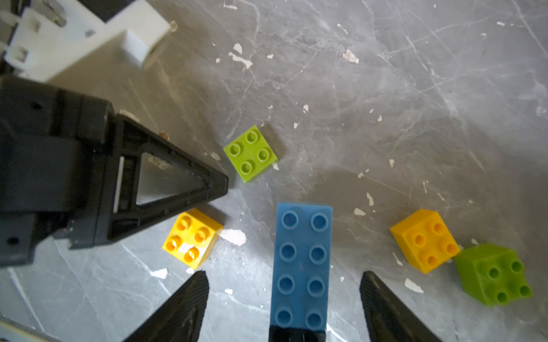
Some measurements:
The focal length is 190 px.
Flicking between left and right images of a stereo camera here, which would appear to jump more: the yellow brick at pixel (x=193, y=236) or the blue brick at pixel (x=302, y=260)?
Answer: The blue brick
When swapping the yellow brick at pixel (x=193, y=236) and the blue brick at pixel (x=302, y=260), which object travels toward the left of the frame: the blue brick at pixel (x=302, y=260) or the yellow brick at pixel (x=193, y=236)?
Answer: The blue brick
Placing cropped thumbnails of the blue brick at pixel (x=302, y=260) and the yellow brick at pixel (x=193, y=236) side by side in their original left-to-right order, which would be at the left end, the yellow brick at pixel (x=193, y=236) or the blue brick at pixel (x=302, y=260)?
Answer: The yellow brick
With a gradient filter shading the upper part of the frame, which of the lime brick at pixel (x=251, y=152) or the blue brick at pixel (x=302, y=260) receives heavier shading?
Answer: The lime brick
